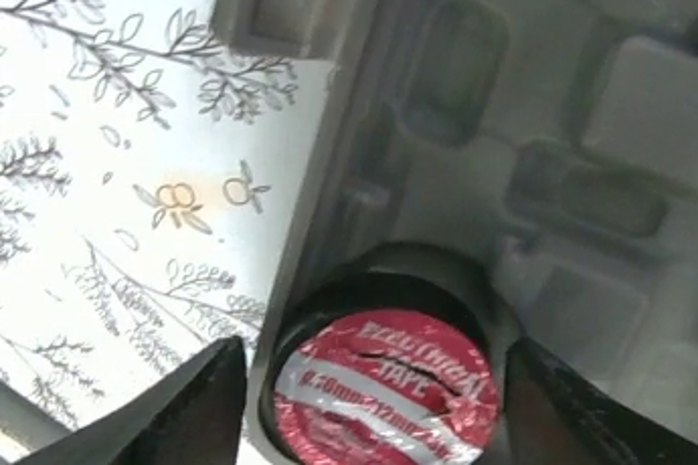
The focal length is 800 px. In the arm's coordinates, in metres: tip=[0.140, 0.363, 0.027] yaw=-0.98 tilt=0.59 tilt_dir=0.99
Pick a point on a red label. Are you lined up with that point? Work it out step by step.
Red label: at (385, 397)
Where the gripper would land: (373, 358)
Error right in the image ≈ 0.006 m
Error up in the image ≈ 0.000 m
Image right, in the arm's axes = (cos(yaw), sin(yaw)) = (cos(-0.98), sin(-0.98)) = (0.557, -0.830)
Image up, in the arm's axes = (-sin(yaw), cos(yaw)) = (0.830, 0.557)
Move = error right * image right + error up * image up = 0.006 * (0.557, -0.830) + 0.000 * (0.830, 0.557) = (0.003, -0.005) m
Goal = tip + move = (0.140, 0.363) + (0.003, -0.005) = (0.143, 0.358) m
Length of the move = sqrt(0.003^2 + (-0.005)^2) = 0.006 m
Lined up (within 0.02 m)? 0.006 < 0.02, so yes
